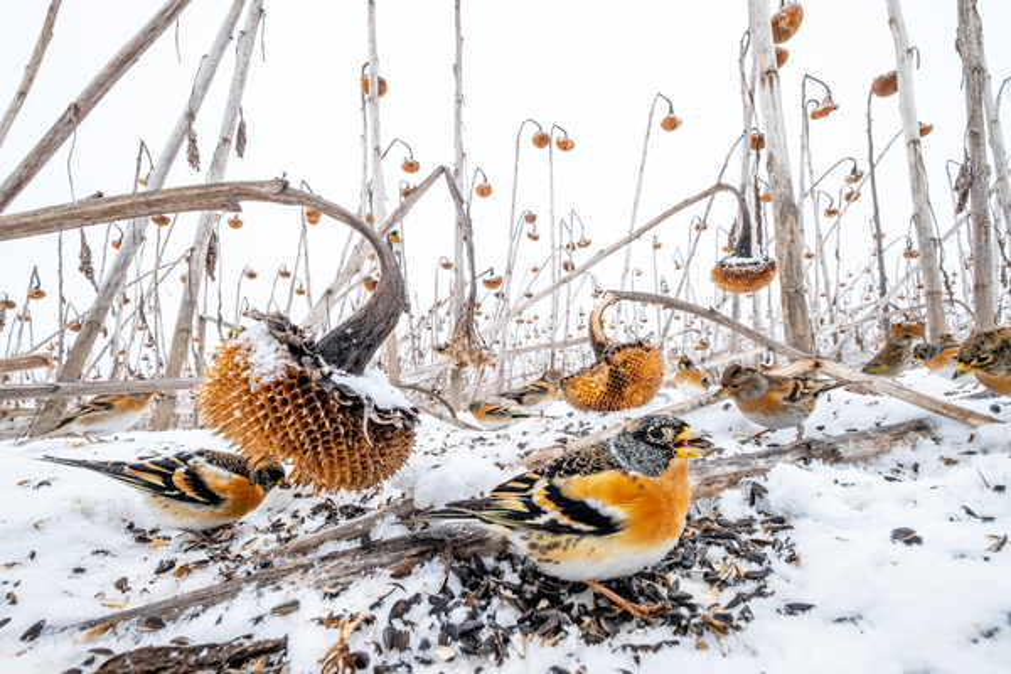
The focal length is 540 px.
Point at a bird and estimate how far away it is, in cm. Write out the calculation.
Location: (597, 506)
Edge pixels: (425, 519), (711, 452)
Span in pixels = sqrt((711 - 425)^2 + (519 - 452)^2) = 294 px
Physical span: about 15.0 cm
Distance = focal length * physical span / span in pixels = 540 * 15.0 / 294 = 27.6 cm
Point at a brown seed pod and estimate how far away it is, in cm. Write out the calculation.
Location: (304, 417)
Edge pixels: (208, 373), (403, 462)
Span in pixels = sqrt((403 - 208)^2 + (462 - 373)^2) = 214 px
Physical span: about 10.6 cm
Distance = focal length * physical span / span in pixels = 540 * 10.6 / 214 = 26.7 cm
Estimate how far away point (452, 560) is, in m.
0.297
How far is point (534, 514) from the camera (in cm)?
27.4
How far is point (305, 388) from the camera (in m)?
0.265
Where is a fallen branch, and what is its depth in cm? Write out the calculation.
Location: (486, 541)
Edge pixels: (81, 629), (930, 427)
Span in pixels = sqrt((930 - 81)^2 + (629 - 427)^2) = 873 px
Physical span: about 49.2 cm
Distance = focal length * physical span / span in pixels = 540 * 49.2 / 873 = 30.4 cm
